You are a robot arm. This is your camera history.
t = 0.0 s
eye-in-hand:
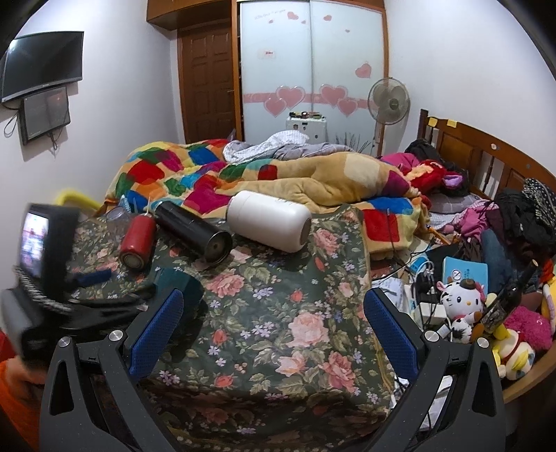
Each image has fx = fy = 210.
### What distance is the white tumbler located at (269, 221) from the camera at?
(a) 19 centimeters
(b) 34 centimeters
(b) 34 centimeters

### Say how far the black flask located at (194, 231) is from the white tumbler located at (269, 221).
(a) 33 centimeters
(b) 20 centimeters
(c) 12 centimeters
(c) 12 centimeters

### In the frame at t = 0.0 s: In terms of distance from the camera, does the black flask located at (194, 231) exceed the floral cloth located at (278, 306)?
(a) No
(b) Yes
(b) Yes

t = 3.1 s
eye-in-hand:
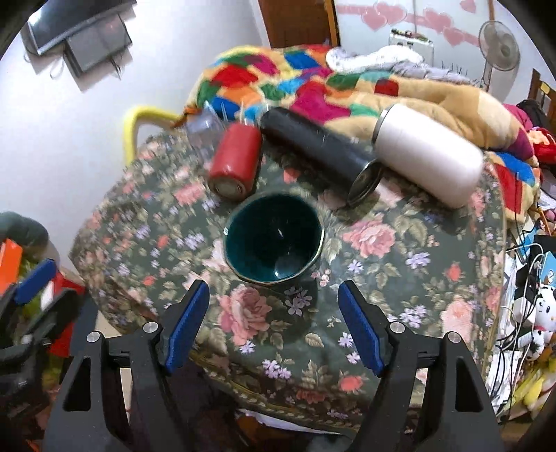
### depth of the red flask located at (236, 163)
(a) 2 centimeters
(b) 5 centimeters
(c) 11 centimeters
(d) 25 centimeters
(d) 25 centimeters

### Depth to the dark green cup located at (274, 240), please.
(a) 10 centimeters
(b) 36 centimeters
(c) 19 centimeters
(c) 19 centimeters

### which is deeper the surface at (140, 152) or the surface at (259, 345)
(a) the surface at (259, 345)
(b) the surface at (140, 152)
(b) the surface at (140, 152)

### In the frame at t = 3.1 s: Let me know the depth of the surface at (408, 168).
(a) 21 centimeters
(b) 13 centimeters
(a) 21 centimeters

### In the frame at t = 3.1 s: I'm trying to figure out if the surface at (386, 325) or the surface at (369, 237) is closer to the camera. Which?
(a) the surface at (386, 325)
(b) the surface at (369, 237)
(a) the surface at (386, 325)

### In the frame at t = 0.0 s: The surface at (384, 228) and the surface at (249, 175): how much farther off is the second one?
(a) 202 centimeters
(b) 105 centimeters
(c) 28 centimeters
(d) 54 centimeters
(c) 28 centimeters

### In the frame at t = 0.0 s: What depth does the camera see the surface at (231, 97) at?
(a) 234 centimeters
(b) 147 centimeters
(a) 234 centimeters

